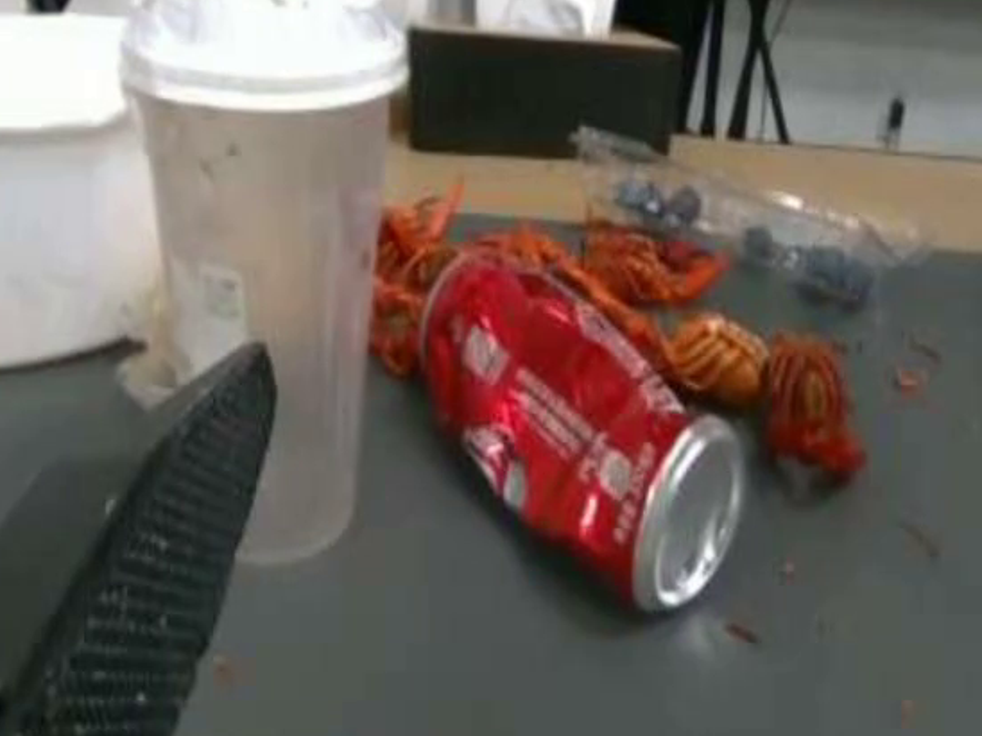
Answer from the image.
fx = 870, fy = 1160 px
(1) What is the maximum extent of the can?
Solution: about 14.4 centimeters
(2) What distance is the cup from the camera at?
Solution: about 24.0 centimeters
(3) How far is the can from where the picture was taken?
Solution: about 30.1 centimeters
(4) The can @ (577, 432) is how far from the cup @ (262, 70)?
Solution: about 13.6 centimeters
